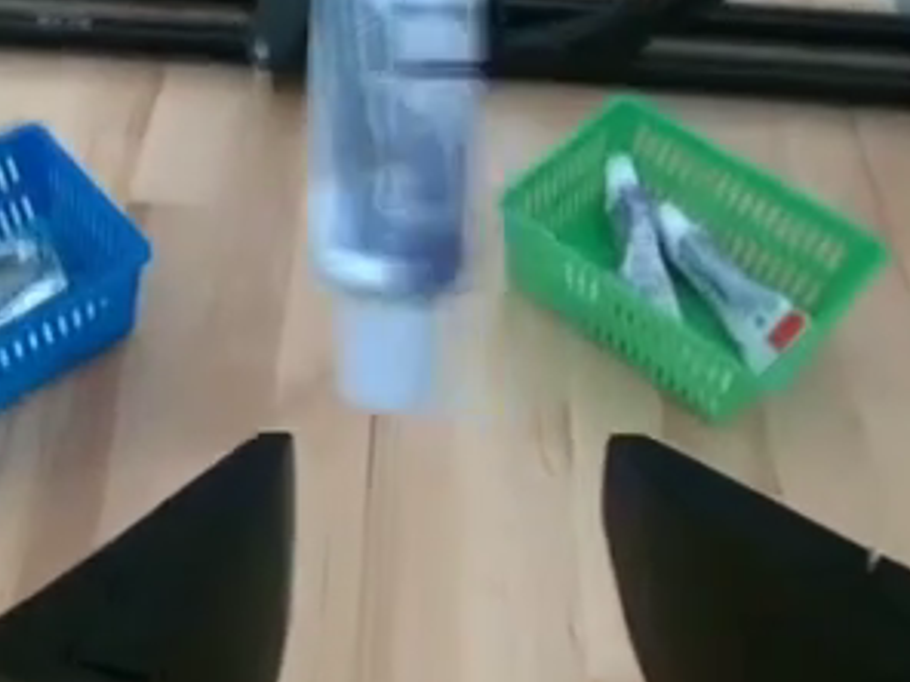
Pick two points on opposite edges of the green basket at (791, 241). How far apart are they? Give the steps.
Actual span ≈ 11.7 cm
Edge pixels: (609, 348), (742, 160)
Apparent span = √((742 - 609)² + (348 - 160)²) = 230 px
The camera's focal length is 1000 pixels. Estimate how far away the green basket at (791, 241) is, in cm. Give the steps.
Distance = focal length · actual span / apparent span = 1000 · 11.7 / 230 = 50.9 cm
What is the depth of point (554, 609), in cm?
40.4
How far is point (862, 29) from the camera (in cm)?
61.8
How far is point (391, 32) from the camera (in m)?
0.14
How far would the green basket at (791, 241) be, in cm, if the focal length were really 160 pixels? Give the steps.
Distance = focal length · actual span / apparent span = 160 · 11.7 / 230 = 8.1 cm
